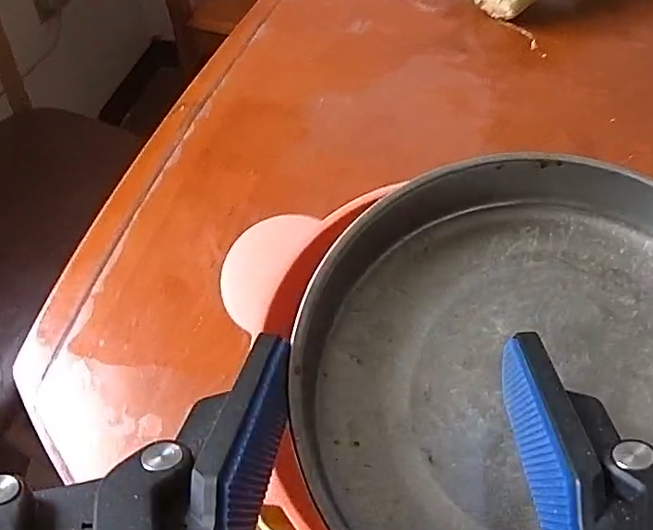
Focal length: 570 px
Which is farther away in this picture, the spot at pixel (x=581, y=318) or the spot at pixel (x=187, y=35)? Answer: spot at pixel (x=187, y=35)
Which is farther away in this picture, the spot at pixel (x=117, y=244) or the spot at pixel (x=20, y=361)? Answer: spot at pixel (x=117, y=244)
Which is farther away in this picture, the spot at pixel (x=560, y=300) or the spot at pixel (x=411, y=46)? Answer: spot at pixel (x=411, y=46)
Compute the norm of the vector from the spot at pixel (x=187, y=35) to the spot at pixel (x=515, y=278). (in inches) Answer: 40.1
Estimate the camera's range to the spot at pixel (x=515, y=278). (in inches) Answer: 6.0
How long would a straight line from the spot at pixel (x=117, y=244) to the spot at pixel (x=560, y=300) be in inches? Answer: 8.0
